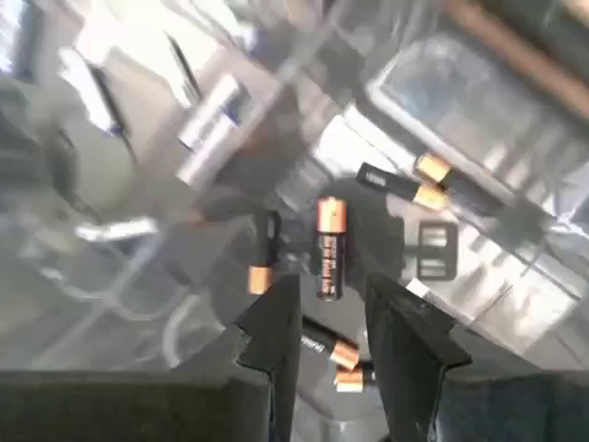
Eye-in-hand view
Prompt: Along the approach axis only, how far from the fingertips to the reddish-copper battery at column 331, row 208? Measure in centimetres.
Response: Around 8.5 cm forward.

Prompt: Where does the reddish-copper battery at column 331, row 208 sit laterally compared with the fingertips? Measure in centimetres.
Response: Estimate: 0.9 cm to the right.

